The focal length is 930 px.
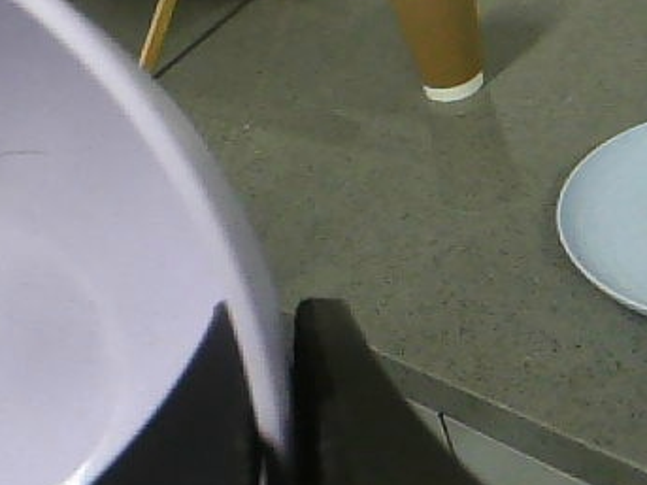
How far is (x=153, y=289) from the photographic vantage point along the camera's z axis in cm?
15.6

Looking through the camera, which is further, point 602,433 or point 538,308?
point 538,308

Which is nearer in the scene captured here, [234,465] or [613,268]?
[234,465]

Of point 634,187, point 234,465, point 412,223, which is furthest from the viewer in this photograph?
point 412,223

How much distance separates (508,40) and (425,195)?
0.252m

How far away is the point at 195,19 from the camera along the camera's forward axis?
48.70 inches

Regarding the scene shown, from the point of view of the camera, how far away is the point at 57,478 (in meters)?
0.172

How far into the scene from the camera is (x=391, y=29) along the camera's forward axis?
41.38 inches

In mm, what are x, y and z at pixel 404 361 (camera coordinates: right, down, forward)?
(57, 83, 677)

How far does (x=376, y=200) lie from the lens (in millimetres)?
821

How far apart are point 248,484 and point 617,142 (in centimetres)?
70.5

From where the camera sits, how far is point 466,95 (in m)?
0.903

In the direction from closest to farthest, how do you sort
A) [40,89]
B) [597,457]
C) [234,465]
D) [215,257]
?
[234,465], [215,257], [40,89], [597,457]

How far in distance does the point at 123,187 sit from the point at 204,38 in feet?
3.520

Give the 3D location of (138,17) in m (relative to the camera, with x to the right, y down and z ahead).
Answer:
(-0.267, -0.323, 1.306)

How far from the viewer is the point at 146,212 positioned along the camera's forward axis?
0.488 ft

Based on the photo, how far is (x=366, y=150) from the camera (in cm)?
88.4

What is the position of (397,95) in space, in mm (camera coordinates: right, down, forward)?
(76, -150, 943)

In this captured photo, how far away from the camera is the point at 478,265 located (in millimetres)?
726

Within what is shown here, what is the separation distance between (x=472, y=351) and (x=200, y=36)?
2.241 ft

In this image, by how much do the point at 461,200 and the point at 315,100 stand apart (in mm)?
256

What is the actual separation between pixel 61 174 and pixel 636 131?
0.658 metres

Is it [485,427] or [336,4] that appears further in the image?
[336,4]
